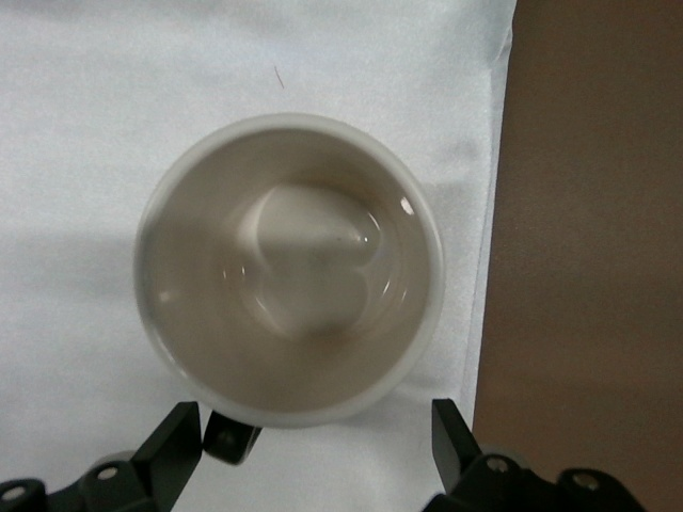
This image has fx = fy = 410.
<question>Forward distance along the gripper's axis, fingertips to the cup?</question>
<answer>3.9 centimeters.</answer>
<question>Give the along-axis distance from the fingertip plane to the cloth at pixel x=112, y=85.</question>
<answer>6.2 centimeters.</answer>
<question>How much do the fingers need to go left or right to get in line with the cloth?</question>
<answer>10.6 centimeters to the left.</answer>
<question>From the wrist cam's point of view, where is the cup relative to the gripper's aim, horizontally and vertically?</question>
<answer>1.4 centimeters to the left / 4.9 centimeters up.</answer>
